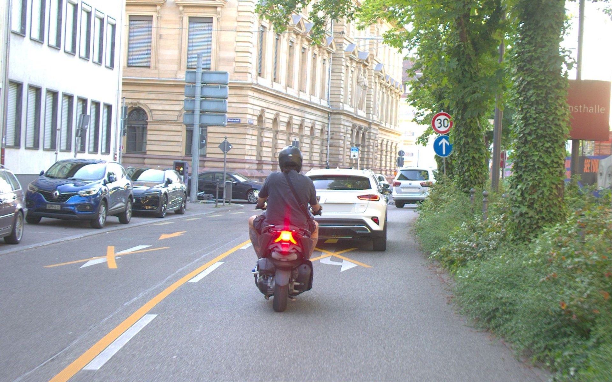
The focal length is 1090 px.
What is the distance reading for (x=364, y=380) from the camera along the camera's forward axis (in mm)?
7688

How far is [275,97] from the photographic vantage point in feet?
199

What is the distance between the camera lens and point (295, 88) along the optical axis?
6524cm

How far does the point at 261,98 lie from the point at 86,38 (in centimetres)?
1920

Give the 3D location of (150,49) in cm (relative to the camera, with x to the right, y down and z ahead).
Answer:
(-821, -734, 5840)

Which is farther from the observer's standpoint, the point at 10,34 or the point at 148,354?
the point at 10,34

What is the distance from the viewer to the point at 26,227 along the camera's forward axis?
19.8m

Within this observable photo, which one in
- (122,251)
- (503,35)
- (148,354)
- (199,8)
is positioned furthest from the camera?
(199,8)

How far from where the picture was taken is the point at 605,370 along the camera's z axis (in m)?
7.17

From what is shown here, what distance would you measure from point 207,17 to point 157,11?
275 centimetres

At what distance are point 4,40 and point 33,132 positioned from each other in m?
3.75

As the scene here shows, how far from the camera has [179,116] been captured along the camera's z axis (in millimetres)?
57887

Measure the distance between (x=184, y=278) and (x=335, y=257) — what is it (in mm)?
4310

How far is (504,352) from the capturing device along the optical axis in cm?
901

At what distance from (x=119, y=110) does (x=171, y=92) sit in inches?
515

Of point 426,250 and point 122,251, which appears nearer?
point 122,251

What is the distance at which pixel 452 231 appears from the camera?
56.5 ft

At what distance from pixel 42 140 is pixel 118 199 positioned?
33.7 feet

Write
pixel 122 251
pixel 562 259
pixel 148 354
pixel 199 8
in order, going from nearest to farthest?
pixel 148 354
pixel 562 259
pixel 122 251
pixel 199 8

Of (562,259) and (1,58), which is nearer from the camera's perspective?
(562,259)

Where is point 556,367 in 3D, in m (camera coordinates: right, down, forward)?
(1.81, 1.28, 7.83)

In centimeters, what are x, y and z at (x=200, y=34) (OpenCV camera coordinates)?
(-547, -806, 5794)

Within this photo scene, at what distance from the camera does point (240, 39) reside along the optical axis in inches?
2260
